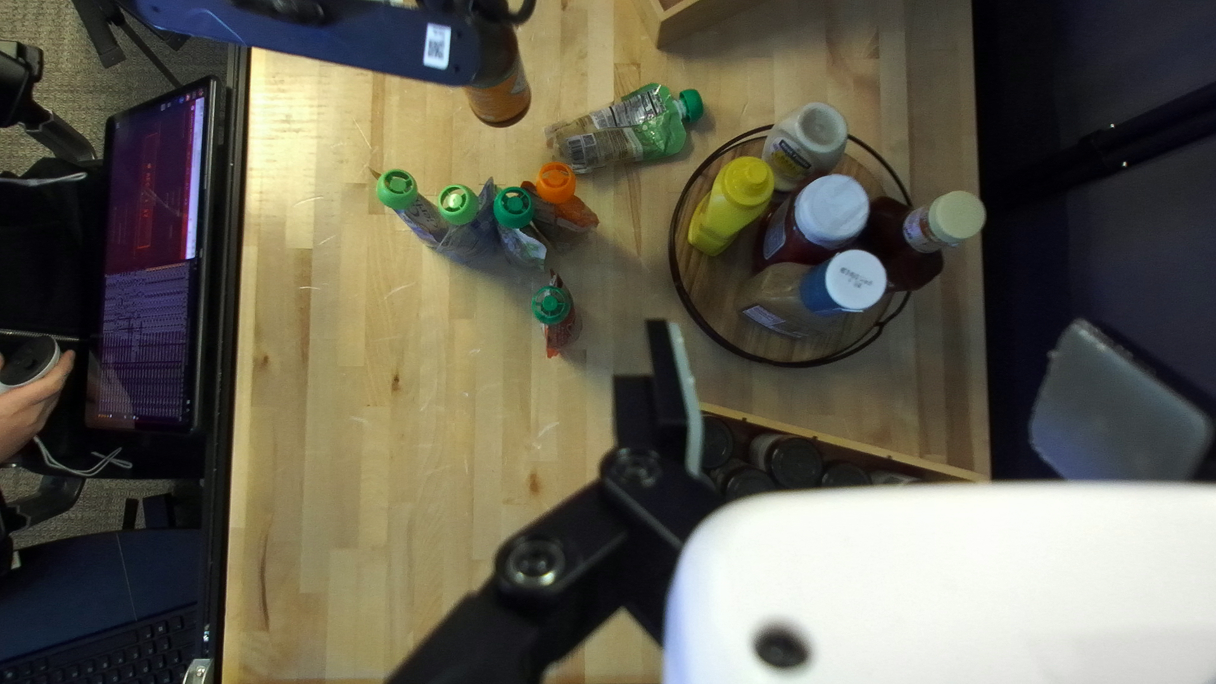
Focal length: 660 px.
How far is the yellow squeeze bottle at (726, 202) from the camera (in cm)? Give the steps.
Physical size ≈ 4.3 cm
Edges: (710, 192), (753, 220)
Size in pixels = sqrt((753 - 710)^2 + (220 - 192)^2) = 51 px
Depth = focal length * physical size / size in pixels = 660 * 4.3 / 51 = 55.6 cm
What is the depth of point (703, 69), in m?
0.704
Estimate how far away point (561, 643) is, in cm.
10.4
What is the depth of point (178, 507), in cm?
145.1
